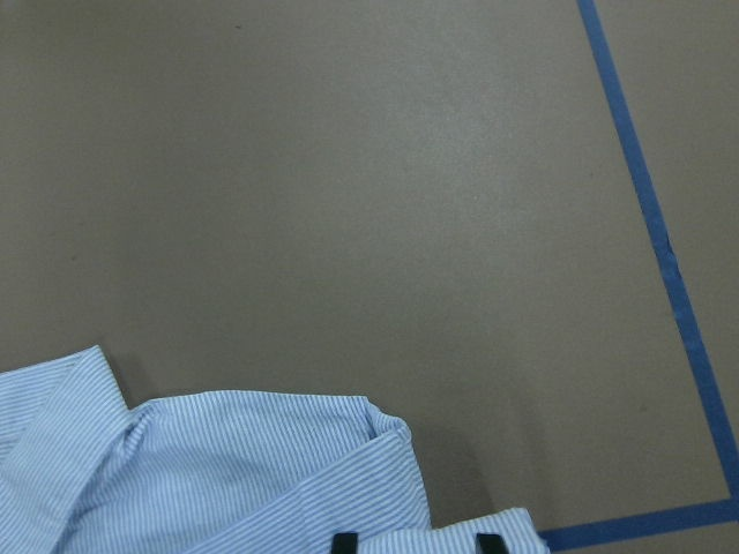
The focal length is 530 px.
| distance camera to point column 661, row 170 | 29.6 cm. |
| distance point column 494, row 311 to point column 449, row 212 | 6.0 cm. |
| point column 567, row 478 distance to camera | 25.8 cm. |
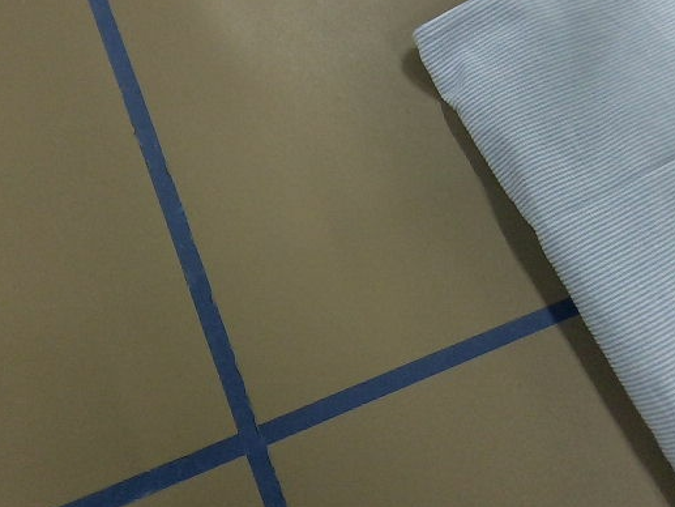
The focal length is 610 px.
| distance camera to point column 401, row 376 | 29.8 cm. |
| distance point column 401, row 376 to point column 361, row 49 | 18.3 cm. |
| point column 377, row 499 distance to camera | 28.1 cm. |
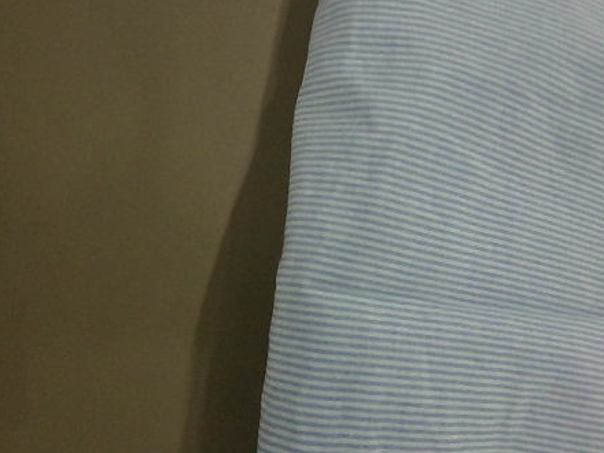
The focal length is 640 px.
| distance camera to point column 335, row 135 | 20.8 cm. |
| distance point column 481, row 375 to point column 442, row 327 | 2.2 cm. |
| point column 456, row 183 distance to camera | 21.6 cm. |
